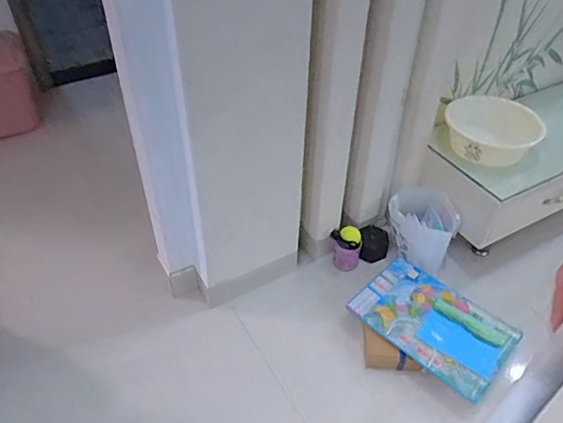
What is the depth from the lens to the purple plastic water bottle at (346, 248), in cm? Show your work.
Edge pixels: (346, 225), (346, 271)
True span parallel to the image plane ≈ 14.6 cm
Apparent span = 271 − 225 = 46 px
Focal length ≈ 490 px
Distance = focal length × true span ÷ apparent span = 490 × 14.6 ÷ 46 = 155.5 cm
